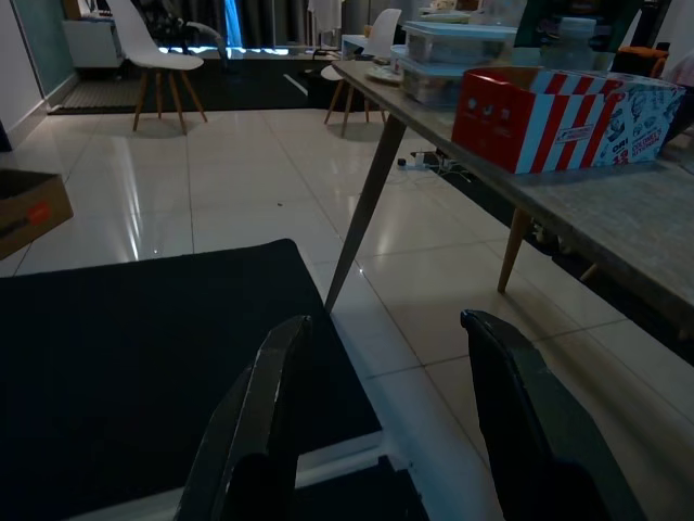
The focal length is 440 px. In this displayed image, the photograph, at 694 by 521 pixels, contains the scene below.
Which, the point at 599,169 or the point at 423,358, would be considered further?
the point at 423,358

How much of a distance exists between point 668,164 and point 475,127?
9.01 inches

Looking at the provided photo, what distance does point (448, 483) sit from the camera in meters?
0.883

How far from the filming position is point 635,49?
73.1cm

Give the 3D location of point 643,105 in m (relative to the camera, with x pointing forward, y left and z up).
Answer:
(0.462, -0.311, 0.160)

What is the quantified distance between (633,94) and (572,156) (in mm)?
84

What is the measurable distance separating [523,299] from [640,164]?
0.978 metres

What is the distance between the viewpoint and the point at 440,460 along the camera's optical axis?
92.7 cm

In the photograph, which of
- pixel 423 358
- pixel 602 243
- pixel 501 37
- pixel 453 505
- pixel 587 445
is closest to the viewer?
pixel 587 445

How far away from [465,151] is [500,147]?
56mm

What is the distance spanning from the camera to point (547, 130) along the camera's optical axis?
433 millimetres

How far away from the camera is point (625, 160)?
1.620 ft

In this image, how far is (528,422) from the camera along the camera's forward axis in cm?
7.0

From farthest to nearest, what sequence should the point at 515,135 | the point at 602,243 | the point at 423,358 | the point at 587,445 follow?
the point at 423,358, the point at 515,135, the point at 602,243, the point at 587,445

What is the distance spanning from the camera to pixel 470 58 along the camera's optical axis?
65.9cm

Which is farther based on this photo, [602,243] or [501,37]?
[501,37]

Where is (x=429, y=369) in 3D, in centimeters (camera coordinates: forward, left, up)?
(114.7, -21.5, -29.1)

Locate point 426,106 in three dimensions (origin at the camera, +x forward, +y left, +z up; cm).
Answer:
(66.3, -12.0, 22.7)

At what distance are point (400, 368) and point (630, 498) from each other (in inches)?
43.96

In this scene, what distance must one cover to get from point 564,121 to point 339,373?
2.728ft

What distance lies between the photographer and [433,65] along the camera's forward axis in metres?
0.661

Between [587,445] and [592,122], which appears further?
[592,122]

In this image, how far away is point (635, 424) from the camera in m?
1.027
